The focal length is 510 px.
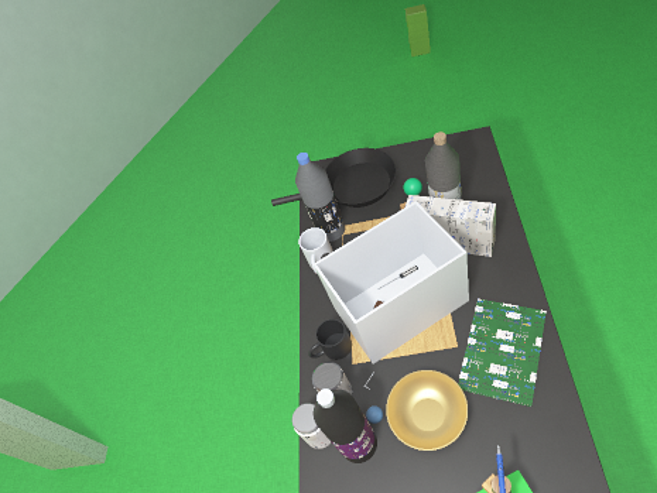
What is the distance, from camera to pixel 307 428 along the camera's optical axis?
1092mm

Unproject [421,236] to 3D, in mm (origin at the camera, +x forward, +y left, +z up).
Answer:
(1360, -252, 26)

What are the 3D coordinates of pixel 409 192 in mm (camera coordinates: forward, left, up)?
(1532, -245, 161)

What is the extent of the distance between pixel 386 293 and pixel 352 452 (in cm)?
45.2

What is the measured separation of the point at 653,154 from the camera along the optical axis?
2.410 m

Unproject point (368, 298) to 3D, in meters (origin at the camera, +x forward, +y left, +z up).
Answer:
(1.386, -0.110, -0.143)

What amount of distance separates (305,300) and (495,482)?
2.291ft

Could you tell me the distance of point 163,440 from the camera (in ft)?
7.159

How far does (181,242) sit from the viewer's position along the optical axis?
9.332 ft

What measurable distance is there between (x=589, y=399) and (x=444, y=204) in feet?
3.578

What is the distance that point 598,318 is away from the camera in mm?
2010

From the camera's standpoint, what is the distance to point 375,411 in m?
1.162

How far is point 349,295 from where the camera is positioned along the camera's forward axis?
1383mm

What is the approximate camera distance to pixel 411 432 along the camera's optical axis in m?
1.142

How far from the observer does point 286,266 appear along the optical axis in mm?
2567

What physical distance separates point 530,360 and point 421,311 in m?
0.277

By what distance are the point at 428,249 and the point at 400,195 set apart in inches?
10.82

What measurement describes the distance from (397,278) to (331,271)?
8.62 inches
